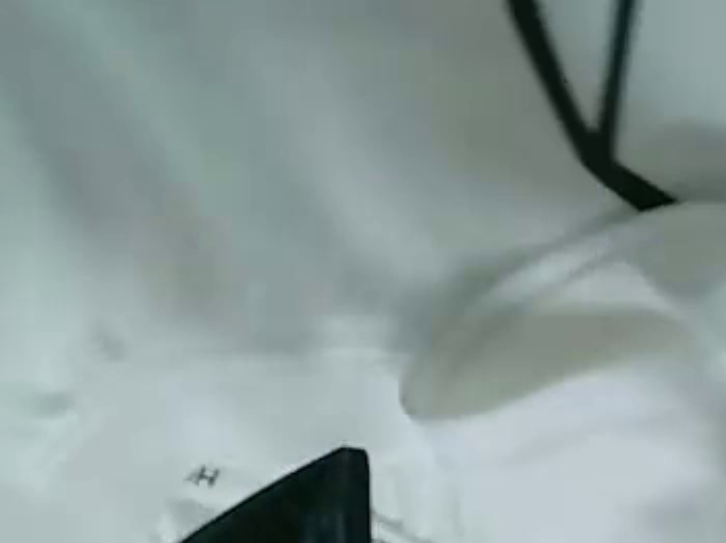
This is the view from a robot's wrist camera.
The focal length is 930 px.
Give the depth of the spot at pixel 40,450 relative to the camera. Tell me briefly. The distance from the camera to the spot at pixel 40,450 is 16.0 centimetres.
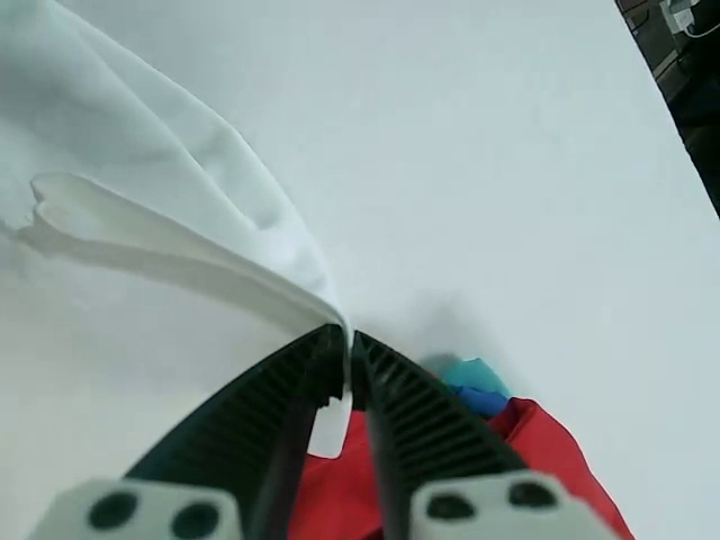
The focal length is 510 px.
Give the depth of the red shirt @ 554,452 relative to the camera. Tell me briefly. The distance from the camera to the red shirt @ 554,452 is 22.8 centimetres.
